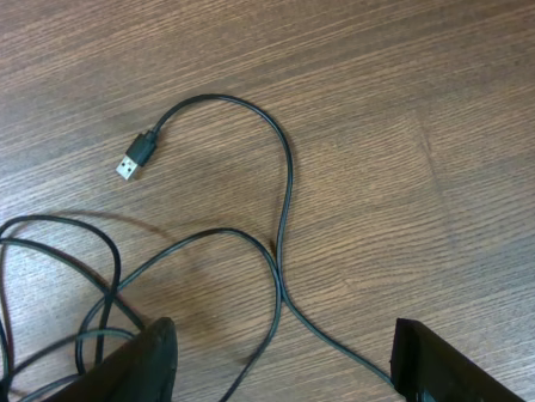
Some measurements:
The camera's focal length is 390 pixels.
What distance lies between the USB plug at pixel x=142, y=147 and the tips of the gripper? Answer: 189 millimeters
